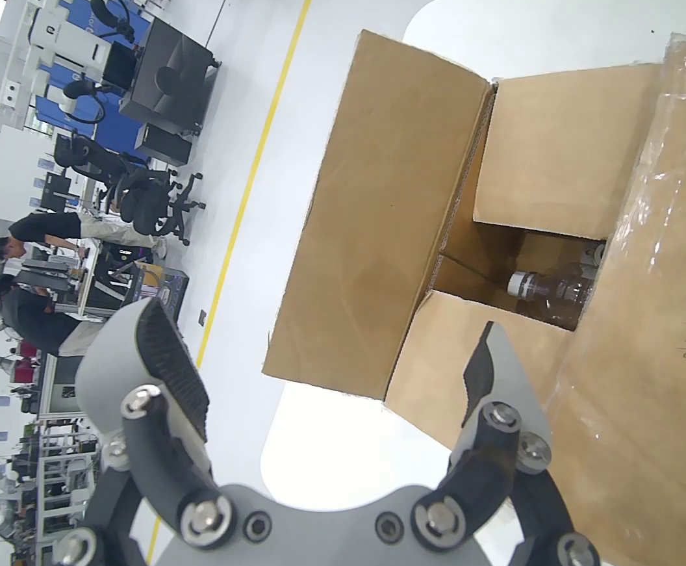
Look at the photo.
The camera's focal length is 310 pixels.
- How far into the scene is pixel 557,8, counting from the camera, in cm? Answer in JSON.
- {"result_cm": 41.0}
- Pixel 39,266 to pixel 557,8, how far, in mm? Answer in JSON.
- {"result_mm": 3574}
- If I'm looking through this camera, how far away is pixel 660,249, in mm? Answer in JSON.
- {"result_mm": 178}
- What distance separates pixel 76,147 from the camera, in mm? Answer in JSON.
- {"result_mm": 2266}
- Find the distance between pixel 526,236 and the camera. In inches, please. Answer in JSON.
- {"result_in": 15.1}
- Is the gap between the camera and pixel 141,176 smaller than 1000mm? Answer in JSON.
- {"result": false}
